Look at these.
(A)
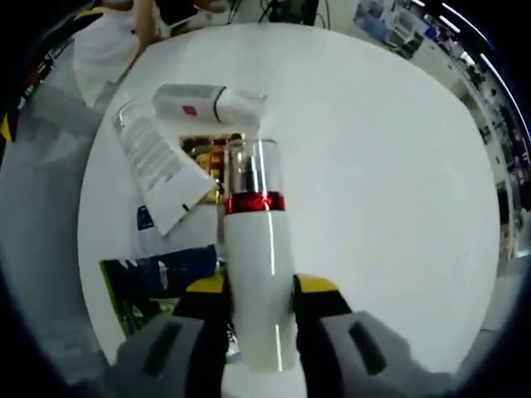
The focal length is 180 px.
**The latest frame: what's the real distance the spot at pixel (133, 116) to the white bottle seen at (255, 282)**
Best guess: 18.6 cm.

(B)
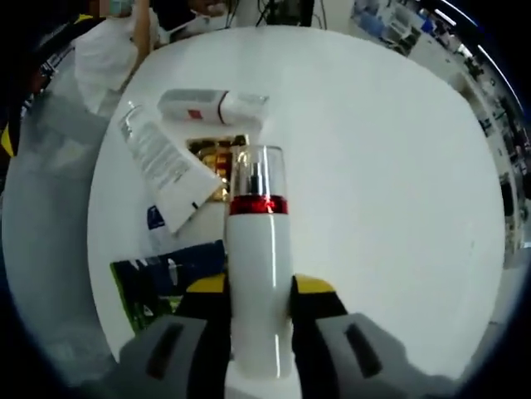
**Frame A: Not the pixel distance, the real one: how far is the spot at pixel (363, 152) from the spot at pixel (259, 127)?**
Close to 10.5 cm.

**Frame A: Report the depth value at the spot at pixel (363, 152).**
Roughly 15.0 cm.

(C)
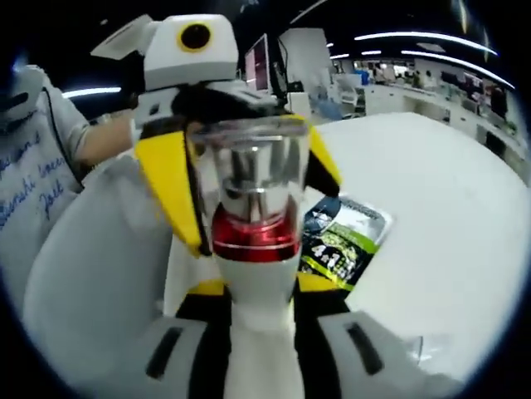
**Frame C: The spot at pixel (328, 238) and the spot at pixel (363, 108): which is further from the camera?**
I think the spot at pixel (363, 108).

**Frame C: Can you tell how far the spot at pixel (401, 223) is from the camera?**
Looks like 18.1 cm.

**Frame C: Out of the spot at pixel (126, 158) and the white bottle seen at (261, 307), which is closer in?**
Looks like the white bottle seen at (261, 307).

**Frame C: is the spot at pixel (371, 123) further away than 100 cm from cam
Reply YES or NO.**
NO.

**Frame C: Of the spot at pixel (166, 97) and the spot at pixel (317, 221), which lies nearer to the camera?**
Closer: the spot at pixel (166, 97)

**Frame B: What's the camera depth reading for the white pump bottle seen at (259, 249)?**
The white pump bottle seen at (259, 249) sits about 9.2 cm away.

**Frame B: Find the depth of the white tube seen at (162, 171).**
Roughly 13.0 cm from the viewpoint.

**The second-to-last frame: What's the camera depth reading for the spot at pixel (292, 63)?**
Somewhere near 18.9 cm.

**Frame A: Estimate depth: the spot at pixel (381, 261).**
12.7 cm or so.

